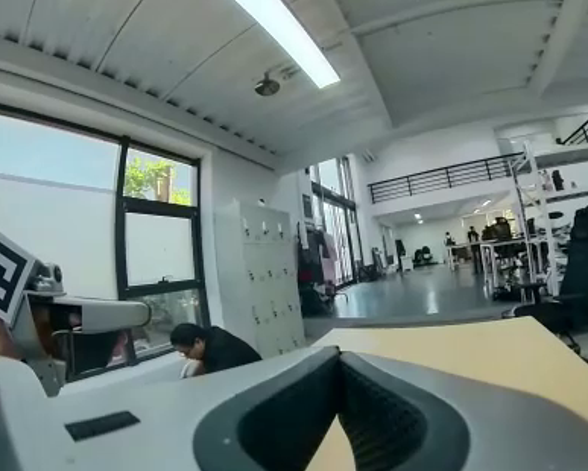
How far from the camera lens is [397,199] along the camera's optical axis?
4390mm

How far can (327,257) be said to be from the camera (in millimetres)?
3773

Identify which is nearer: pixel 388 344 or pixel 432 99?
pixel 388 344

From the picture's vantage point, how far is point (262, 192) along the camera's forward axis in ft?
10.680

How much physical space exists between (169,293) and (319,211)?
9.869 ft

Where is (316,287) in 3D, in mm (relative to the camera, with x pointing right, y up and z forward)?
(338, -815, 3505)

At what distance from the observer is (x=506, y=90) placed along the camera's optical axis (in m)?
1.703

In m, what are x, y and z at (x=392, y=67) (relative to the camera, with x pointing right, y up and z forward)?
(0.845, 1.585, 1.728)

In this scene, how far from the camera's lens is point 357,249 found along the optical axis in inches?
181.77

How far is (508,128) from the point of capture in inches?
125.45

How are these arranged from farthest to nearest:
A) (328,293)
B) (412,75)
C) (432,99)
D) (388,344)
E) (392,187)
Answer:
(392,187)
(328,293)
(432,99)
(412,75)
(388,344)

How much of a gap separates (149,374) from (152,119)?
7.494 ft

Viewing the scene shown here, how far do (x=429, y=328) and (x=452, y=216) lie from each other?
4.387 metres

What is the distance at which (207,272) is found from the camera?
257.3cm

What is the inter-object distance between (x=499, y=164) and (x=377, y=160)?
2535 mm

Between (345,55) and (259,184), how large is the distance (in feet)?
6.535

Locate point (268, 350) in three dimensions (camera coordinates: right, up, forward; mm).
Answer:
(-293, -1159, 2226)

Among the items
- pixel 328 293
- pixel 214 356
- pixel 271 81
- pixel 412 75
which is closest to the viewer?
pixel 214 356

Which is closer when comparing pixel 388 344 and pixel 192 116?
pixel 388 344

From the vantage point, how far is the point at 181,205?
253.7 cm

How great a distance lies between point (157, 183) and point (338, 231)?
323.6 cm

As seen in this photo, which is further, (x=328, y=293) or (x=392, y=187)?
(x=392, y=187)

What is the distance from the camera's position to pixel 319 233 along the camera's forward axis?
3.772 m
